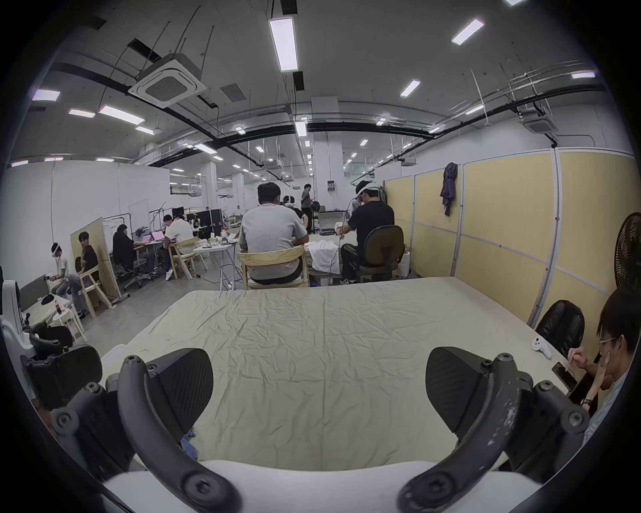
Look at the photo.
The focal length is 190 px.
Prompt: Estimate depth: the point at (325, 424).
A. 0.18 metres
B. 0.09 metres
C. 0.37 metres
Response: C.

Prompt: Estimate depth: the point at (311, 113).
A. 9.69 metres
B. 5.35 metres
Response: B.

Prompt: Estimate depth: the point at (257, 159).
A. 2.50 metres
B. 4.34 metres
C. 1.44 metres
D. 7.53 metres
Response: D.

